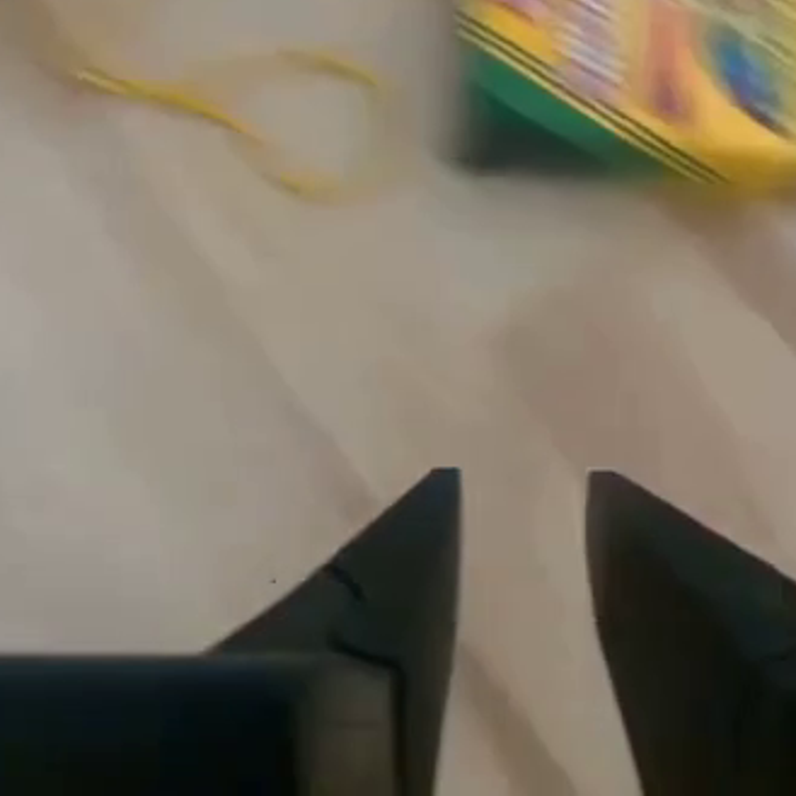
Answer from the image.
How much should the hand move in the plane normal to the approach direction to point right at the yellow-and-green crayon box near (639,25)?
3.5 cm right, 6.7 cm up.

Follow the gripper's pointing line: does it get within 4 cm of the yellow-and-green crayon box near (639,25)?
No.

